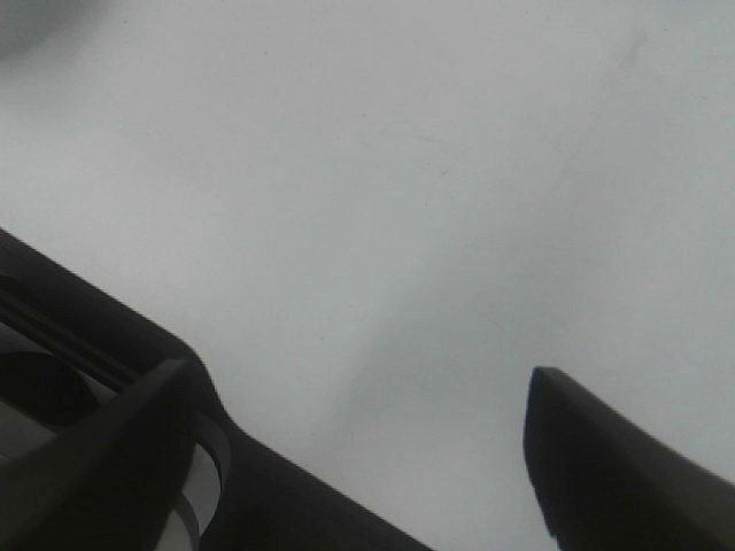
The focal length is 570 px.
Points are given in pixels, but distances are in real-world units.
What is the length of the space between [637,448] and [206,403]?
270mm

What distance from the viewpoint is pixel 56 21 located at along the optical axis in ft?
1.06

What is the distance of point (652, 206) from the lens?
13.97 inches

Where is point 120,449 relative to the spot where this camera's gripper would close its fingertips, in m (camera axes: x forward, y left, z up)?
(-0.037, 0.036, 0.003)

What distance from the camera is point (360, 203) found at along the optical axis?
0.34m

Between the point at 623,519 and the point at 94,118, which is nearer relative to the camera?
the point at 623,519

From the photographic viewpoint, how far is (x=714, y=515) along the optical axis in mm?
70

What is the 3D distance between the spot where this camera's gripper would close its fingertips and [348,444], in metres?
0.22

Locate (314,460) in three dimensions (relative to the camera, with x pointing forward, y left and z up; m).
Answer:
(0.323, 0.030, -0.116)

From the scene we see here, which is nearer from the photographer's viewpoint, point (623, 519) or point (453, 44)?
point (623, 519)

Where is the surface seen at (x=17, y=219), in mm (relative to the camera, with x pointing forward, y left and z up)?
(314, 190, 19)

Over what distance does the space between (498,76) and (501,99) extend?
0.01m

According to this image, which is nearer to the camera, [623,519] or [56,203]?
[623,519]

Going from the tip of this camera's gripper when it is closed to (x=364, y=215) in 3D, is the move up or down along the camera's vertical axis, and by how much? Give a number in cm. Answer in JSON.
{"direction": "up", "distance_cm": 5.4}

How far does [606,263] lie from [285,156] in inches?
7.98

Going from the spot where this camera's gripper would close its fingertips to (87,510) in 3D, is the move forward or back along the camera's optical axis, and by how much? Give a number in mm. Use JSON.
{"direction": "back", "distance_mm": 48}

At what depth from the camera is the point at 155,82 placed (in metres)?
0.33

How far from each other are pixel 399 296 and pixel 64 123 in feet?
0.69

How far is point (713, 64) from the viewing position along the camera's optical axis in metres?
0.36

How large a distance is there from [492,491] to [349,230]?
171 millimetres

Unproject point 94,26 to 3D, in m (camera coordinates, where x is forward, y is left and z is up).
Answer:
(0.324, 0.153, 0.127)

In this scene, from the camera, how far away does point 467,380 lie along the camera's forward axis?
33.5cm

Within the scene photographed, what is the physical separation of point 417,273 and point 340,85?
0.12 metres

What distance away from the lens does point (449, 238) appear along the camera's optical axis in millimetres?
340

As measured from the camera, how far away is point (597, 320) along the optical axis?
346mm
